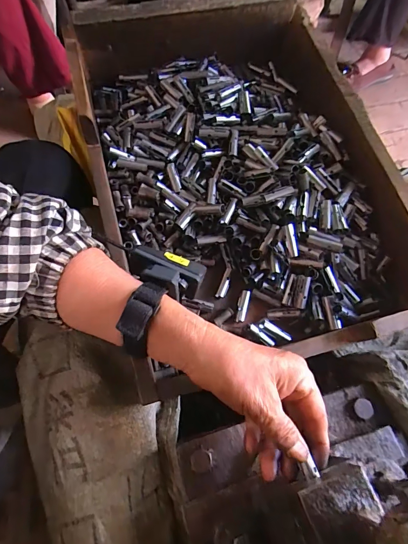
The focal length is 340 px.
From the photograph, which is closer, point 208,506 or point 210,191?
point 208,506

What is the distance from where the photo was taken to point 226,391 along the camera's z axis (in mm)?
262

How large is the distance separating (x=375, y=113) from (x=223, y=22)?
918mm

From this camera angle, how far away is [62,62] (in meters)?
0.75

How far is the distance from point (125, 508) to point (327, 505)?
0.19 meters

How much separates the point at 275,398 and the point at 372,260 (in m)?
0.23

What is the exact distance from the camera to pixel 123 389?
39.0 centimetres

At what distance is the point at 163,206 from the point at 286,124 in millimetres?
195

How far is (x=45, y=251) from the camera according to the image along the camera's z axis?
28.4cm

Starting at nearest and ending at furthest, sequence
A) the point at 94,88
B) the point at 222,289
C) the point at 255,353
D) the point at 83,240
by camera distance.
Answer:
the point at 255,353 < the point at 83,240 < the point at 222,289 < the point at 94,88

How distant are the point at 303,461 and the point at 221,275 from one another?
0.699 feet

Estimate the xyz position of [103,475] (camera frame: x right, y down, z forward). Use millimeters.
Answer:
(-96, 192, 335)

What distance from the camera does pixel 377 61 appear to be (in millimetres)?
1129

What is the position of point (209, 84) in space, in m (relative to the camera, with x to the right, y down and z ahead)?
(0.007, -0.254, 0.446)

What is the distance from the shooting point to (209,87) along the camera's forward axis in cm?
43.8

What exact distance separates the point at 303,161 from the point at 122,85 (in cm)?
28.6

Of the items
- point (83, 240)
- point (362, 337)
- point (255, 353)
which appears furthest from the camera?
point (362, 337)

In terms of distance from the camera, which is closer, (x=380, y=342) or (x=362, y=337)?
(x=362, y=337)

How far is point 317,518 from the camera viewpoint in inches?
9.44

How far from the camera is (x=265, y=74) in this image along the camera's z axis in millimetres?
509

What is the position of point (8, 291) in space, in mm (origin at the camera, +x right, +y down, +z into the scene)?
(-157, 15, 274)

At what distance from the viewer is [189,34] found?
0.45 m
